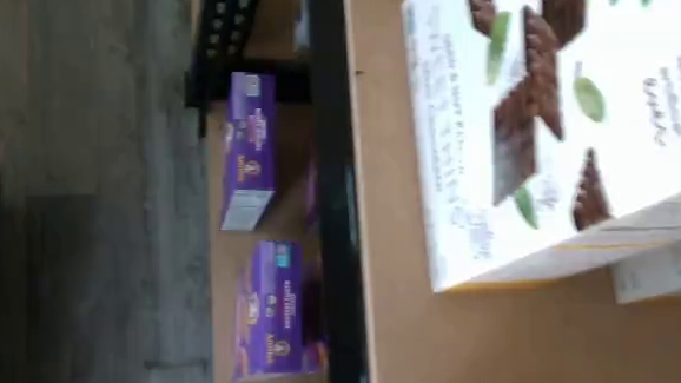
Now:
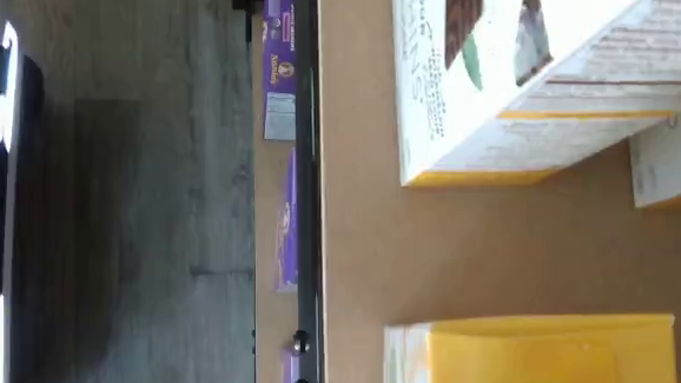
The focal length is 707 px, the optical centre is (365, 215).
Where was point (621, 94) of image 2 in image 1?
[644, 234]
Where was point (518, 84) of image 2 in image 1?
[577, 229]
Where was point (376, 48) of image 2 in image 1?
[406, 177]
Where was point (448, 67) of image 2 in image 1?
[495, 205]
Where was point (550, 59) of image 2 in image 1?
[610, 216]
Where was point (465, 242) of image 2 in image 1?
[489, 338]
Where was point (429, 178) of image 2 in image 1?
[462, 287]
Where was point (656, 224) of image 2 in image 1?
[636, 317]
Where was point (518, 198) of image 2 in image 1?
[528, 299]
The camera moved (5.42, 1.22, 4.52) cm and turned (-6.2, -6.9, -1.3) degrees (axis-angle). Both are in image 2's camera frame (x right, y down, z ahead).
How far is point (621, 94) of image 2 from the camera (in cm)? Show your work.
Same point in image 1: (644, 234)
Lens distortion: small
Without the rotation = (644, 234) rotated by (6.2, 6.9, 1.3) degrees = (749, 164)
Parallax in x = 749 - 621 = 128 px
Pixels from centre = 749 - 365 = 384 px
Depth = (focal length * move right - pixels from centre * move ahead) / parallax = (707 * 5.42 - 384 * 4.52) / 128 = (3831.94 - 1735.68) / 128 = 2096.26 / 128 = 16.4 cm
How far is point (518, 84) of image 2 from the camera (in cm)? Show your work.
Same point in image 1: (577, 229)
Lens distortion: small
Without the rotation = (577, 229) rotated by (6.2, 6.9, 1.3) degrees = (675, 157)
Parallax in x = 675 - 518 = 157 px
Pixels from centre = 675 - 365 = 310 px
Depth = (focal length * move right - pixels from centre * move ahead) / parallax = (707 * 5.42 - 310 * 4.52) / 157 = (3831.94 - 1401.2) / 157 = 2430.74 / 157 = 15.5 cm
